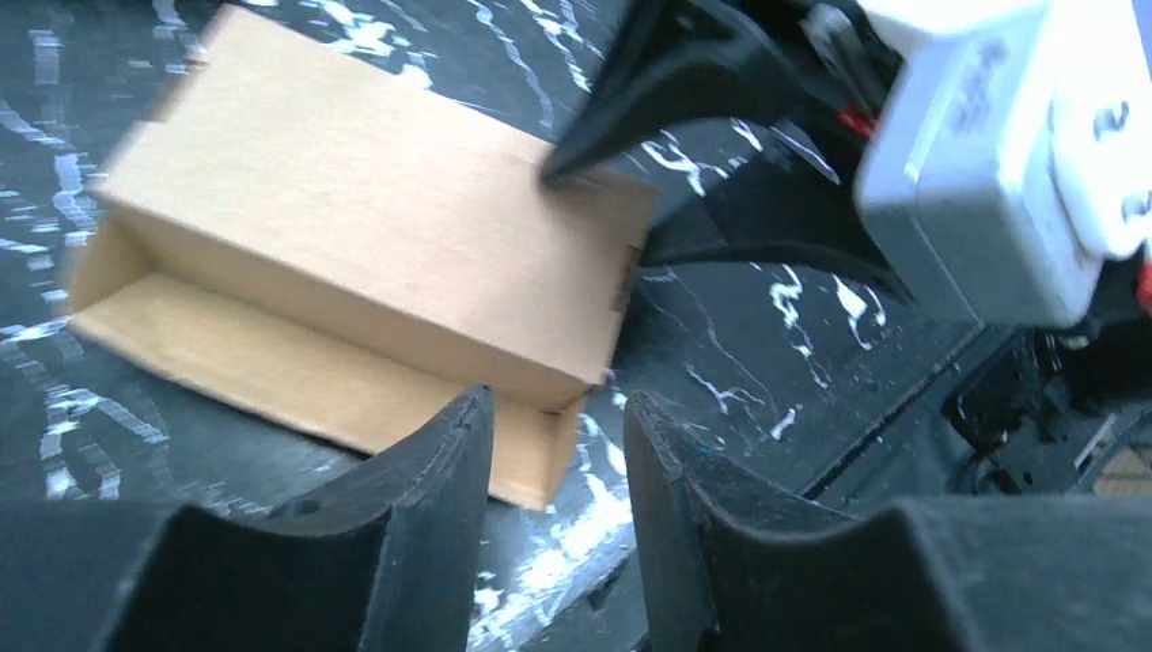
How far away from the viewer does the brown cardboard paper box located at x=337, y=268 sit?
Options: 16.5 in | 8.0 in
8.0 in
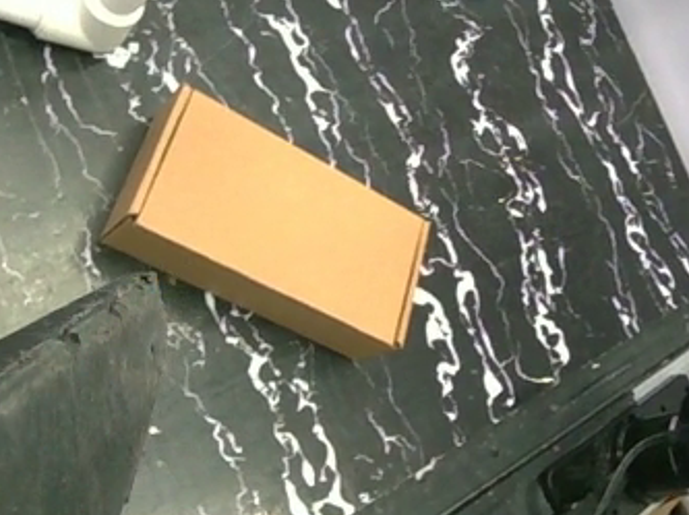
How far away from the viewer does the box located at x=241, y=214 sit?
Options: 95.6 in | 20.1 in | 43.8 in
20.1 in
